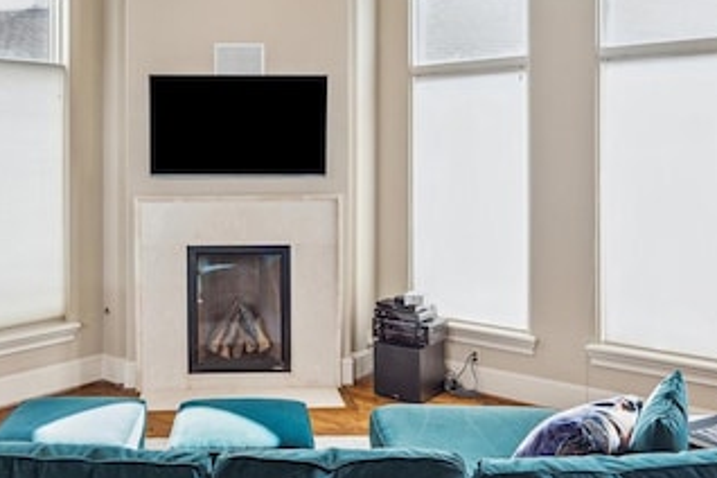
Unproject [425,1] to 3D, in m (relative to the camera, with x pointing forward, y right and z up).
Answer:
(5.30, 0.43, 1.57)

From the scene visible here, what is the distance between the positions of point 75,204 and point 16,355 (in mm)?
1001

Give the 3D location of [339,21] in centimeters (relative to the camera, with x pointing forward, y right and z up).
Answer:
(501, -13, 138)

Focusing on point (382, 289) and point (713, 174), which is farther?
point (382, 289)

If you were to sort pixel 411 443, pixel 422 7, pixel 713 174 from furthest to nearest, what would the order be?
1. pixel 422 7
2. pixel 713 174
3. pixel 411 443

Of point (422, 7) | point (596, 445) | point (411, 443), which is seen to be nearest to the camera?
point (596, 445)

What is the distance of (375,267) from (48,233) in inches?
86.3

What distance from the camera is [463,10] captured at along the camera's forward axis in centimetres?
516

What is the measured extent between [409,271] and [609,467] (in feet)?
11.7

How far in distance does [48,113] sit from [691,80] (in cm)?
367

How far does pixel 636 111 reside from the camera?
461 cm

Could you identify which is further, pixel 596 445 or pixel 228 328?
pixel 228 328

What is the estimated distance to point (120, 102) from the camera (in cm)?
493

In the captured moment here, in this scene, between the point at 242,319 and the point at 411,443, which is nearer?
the point at 411,443

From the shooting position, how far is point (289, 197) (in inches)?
198

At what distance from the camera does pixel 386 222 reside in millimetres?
5517

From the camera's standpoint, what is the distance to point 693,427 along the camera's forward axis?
9.60ft

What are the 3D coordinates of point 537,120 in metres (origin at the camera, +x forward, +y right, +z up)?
(4.89, 1.04, 0.71)

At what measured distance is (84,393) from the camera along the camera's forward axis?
16.2 ft

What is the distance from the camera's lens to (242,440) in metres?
2.86

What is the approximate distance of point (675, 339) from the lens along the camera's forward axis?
4.62 metres

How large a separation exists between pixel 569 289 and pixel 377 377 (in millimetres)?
1273

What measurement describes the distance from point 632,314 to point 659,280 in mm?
242
